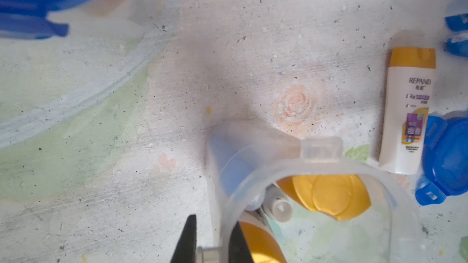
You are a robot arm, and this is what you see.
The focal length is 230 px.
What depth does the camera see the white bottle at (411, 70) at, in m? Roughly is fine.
0.22 m
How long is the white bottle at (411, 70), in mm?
118 mm
